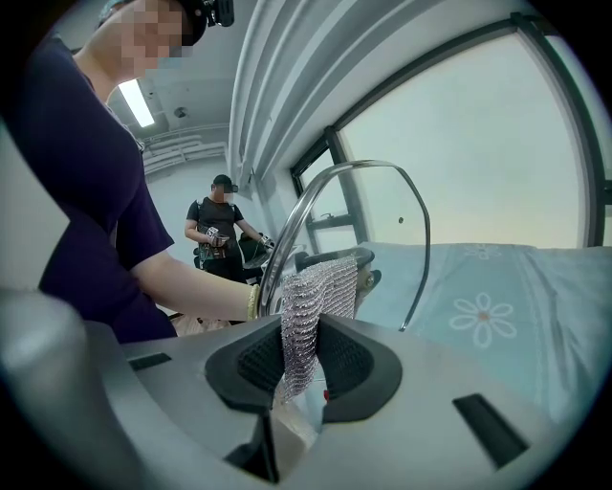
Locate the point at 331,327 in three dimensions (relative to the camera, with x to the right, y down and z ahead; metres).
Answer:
(0.017, 0.052, 0.080)

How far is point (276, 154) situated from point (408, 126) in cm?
145.2

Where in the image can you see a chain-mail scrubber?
[314,304]

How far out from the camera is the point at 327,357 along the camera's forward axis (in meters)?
0.082

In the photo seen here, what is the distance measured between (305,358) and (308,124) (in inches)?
57.22

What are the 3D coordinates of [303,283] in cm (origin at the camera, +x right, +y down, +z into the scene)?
(0.0, 2.5, 8.7)

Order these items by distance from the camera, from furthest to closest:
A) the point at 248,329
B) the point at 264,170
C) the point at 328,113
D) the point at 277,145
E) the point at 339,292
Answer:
the point at 264,170, the point at 277,145, the point at 328,113, the point at 339,292, the point at 248,329

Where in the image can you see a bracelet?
(251, 301)

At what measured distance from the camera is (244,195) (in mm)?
2626

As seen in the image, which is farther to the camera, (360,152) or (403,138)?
(360,152)

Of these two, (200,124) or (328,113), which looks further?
(200,124)

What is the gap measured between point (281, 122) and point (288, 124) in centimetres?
7.4

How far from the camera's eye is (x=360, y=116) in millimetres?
911

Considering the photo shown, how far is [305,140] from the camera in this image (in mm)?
1304

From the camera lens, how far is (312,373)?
87 millimetres

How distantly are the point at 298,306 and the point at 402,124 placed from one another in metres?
1.221

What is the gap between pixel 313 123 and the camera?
1.044 m

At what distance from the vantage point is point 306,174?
1793 millimetres

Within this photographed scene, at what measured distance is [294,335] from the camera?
0.081 meters
